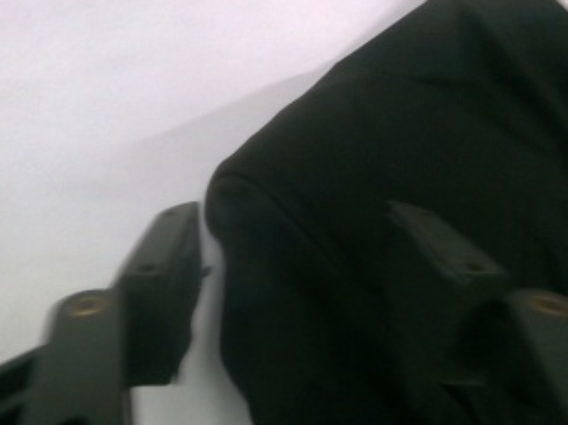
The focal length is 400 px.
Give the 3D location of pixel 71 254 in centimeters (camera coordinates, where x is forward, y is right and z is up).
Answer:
(11.6, -6.4, -1.3)

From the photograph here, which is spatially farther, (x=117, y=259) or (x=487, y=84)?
(x=487, y=84)

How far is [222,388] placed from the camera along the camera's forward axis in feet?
0.36

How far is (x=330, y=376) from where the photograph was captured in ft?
0.38

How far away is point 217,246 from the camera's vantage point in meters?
0.12

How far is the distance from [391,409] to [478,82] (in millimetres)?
146

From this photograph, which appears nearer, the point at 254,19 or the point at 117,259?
the point at 117,259

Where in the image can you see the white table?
[0, 126]

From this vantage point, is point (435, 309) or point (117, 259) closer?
point (435, 309)

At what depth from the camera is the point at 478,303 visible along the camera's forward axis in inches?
2.87

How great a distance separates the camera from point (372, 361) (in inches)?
4.76

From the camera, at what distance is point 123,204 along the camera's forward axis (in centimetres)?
12.4

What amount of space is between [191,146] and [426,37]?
118 millimetres

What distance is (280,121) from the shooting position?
0.451ft

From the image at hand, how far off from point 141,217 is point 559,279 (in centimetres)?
18.1

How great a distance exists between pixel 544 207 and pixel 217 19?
0.540 ft

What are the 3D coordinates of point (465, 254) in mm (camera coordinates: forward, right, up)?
(83, 36, -8)

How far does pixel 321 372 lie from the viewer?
4.47 inches
